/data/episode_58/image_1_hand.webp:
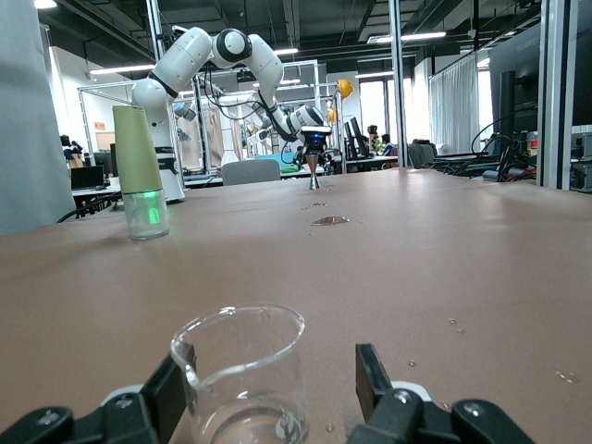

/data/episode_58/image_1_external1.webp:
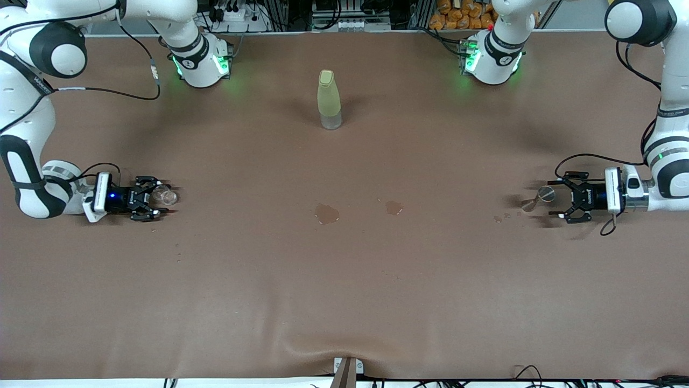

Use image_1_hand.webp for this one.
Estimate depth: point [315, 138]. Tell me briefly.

Measured from the camera, point [315, 138] is 1183 millimetres away.

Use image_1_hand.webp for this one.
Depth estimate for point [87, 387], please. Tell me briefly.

In camera coordinates, point [87, 387] has a depth of 214 millimetres.

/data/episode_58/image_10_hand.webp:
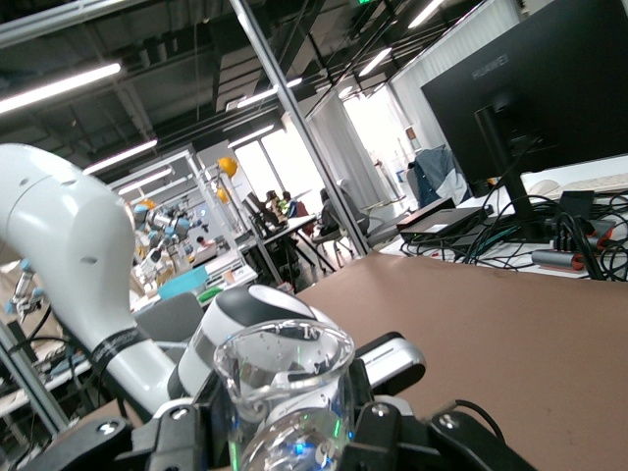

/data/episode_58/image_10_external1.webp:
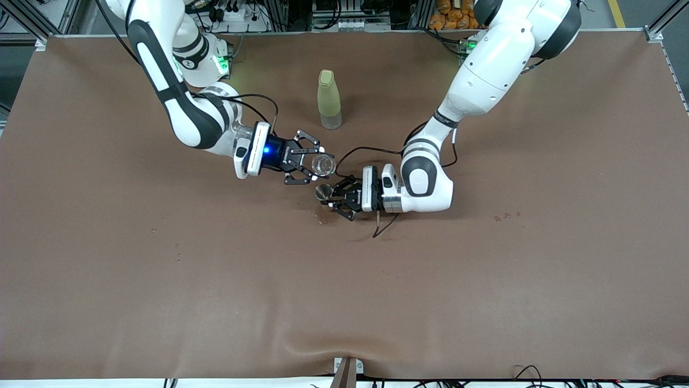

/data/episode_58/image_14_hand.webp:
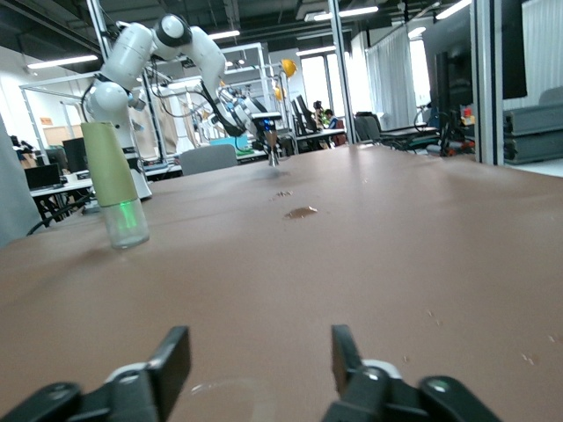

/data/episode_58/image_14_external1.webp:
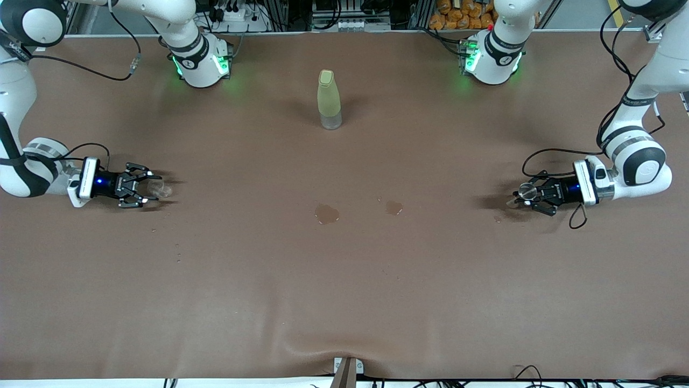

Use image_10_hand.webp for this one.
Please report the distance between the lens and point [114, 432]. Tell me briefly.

From the lens, point [114, 432] is about 103 millimetres away.

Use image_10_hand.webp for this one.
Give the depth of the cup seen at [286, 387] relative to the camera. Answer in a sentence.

Seen from the camera, the cup seen at [286, 387] lies at a depth of 132 millimetres.

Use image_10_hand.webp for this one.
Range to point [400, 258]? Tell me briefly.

The image puts point [400, 258] at a depth of 1206 millimetres.

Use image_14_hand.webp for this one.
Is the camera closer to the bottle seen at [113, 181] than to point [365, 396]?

no

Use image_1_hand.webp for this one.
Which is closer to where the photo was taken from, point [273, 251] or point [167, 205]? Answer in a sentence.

Between point [167, 205] and point [273, 251], the nearer to the camera turns out to be point [273, 251].

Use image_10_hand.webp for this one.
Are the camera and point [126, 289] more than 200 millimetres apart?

yes

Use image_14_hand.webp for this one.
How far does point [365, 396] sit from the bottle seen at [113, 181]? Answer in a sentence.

The distance from the bottle seen at [113, 181] to point [365, 396] is 619 millimetres.

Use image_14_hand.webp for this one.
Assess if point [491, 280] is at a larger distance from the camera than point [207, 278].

no

